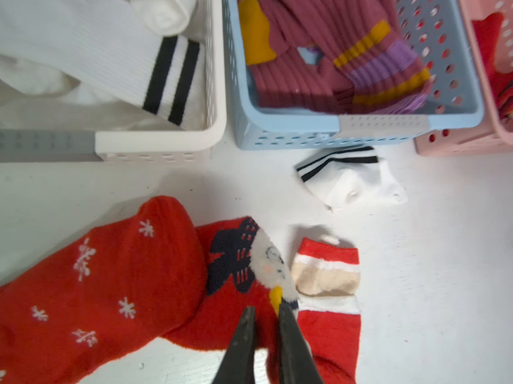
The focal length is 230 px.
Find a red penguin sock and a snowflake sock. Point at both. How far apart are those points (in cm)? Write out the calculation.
Red penguin sock: at (511, 85), depth ≈ 27.6 cm
Snowflake sock: at (116, 289), depth ≈ 15.3 cm
Difference in the image plane ≈ 44.3 cm
Depth difference = 27.6 − 15.3 = 12.3 cm
Straight-line distance = √(difference in the image plane² + depth difference²) = √(44.3² + 12.3²) = 46.0 cm
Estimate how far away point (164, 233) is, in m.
0.158
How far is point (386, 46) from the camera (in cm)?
18.8
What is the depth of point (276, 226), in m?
0.215
